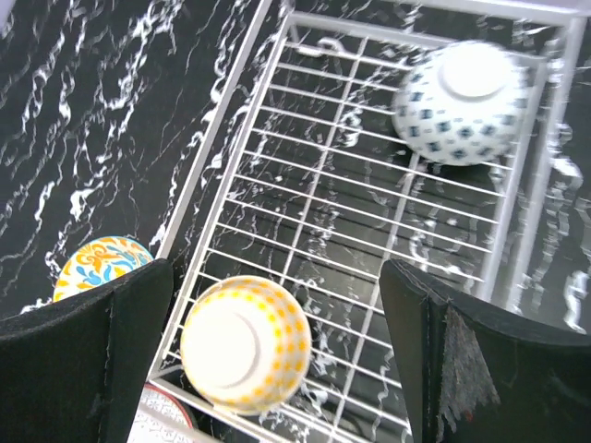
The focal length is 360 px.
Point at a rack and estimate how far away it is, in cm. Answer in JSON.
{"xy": [325, 196], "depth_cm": 39.5}
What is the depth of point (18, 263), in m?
0.451
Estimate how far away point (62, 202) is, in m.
0.459
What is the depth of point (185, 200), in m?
0.426
